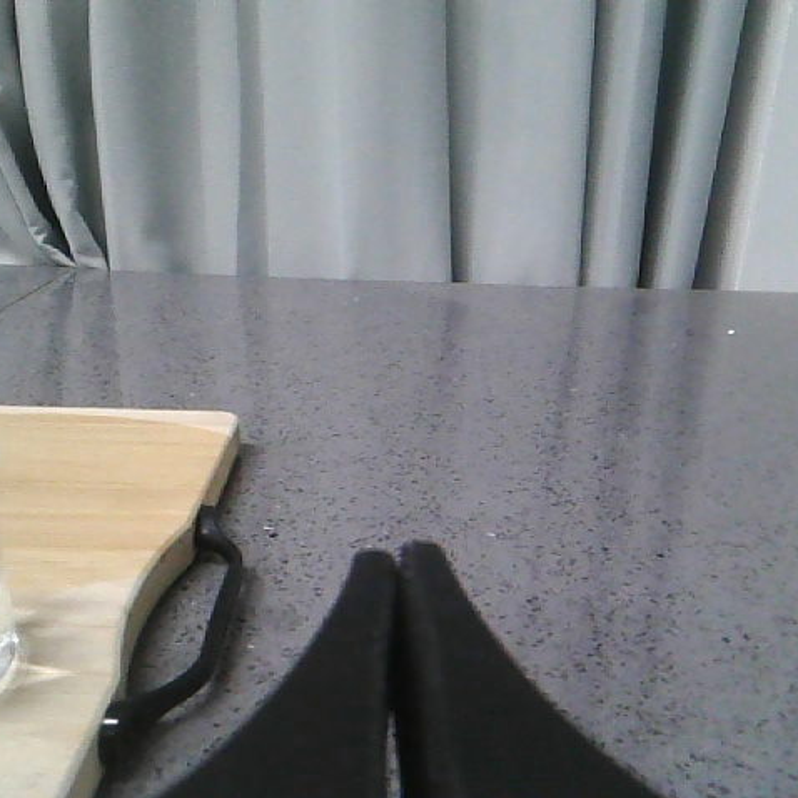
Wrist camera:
For the fingers to line up with the board at <97, 491>, the hand should shift 0.114 meters to the left.
The approach-axis offset between the TCP and the board at <97, 491> is 0.176 meters.
